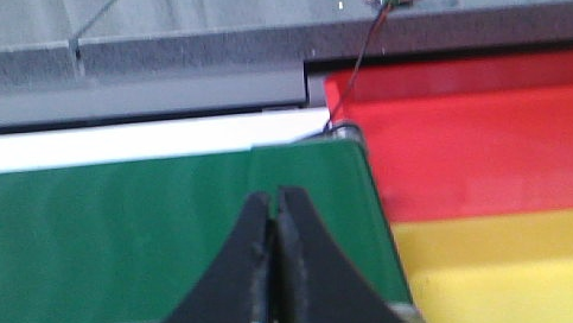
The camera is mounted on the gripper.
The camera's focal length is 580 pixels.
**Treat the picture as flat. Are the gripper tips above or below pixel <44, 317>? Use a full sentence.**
In the picture, the gripper tips are above pixel <44, 317>.

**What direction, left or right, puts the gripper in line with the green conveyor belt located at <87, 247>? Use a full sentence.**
To center on the green conveyor belt located at <87, 247>, the arm must translate left.

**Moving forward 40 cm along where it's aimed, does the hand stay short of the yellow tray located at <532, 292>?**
no

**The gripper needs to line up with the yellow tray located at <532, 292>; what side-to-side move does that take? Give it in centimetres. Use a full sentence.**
The lateral shift required before the jaws line up with the yellow tray located at <532, 292> is 15.0 cm to the right.

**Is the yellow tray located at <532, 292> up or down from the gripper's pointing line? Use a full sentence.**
For pointing at the yellow tray located at <532, 292>, the required vertical shift in the gripper frame is down.

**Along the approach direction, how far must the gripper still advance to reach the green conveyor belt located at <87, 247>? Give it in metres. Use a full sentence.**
The green conveyor belt located at <87, 247> lies ahead of the gripper tips, along the gripper axis, by 0.169 m.

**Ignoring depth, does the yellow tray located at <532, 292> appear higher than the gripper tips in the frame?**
No.

